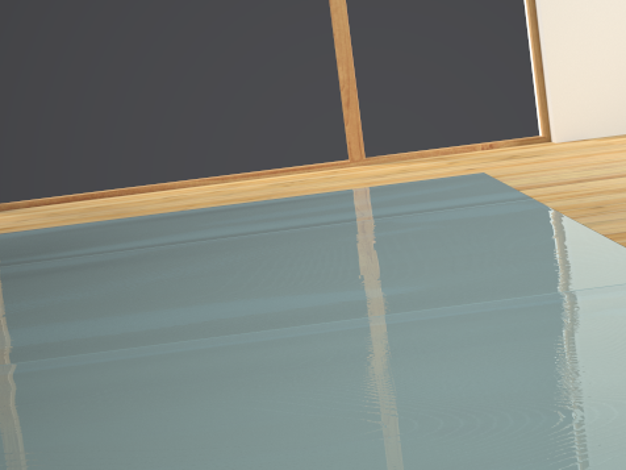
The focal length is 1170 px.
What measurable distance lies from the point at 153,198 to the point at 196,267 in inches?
99.8

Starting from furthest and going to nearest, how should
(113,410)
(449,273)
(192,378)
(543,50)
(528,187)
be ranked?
1. (543,50)
2. (528,187)
3. (449,273)
4. (192,378)
5. (113,410)

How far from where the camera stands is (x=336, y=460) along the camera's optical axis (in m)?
1.29

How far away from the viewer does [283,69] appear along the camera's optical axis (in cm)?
574

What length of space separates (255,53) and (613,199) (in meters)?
2.89

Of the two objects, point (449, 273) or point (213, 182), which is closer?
point (449, 273)

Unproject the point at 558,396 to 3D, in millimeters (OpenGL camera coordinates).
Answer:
(294, -193, -1403)

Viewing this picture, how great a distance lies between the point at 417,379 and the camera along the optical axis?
5.16 ft

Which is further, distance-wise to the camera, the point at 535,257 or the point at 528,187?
the point at 528,187

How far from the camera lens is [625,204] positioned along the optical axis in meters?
3.05

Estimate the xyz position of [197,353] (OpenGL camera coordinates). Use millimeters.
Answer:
(-186, -190, -1924)

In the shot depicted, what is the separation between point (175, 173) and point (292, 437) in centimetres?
451

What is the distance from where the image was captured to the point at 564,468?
116 centimetres

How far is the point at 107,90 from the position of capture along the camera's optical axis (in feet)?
18.9

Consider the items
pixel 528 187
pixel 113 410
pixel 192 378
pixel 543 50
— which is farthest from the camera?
pixel 543 50

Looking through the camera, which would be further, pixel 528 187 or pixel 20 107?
pixel 20 107

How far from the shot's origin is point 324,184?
4.92 m

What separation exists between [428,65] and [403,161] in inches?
19.6

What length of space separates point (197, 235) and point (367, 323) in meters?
1.73

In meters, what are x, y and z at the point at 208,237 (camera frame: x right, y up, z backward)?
(-0.31, -0.01, -3.54)

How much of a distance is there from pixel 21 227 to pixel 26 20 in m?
1.42

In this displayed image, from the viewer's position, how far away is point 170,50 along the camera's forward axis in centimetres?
574

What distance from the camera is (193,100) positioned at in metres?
5.77
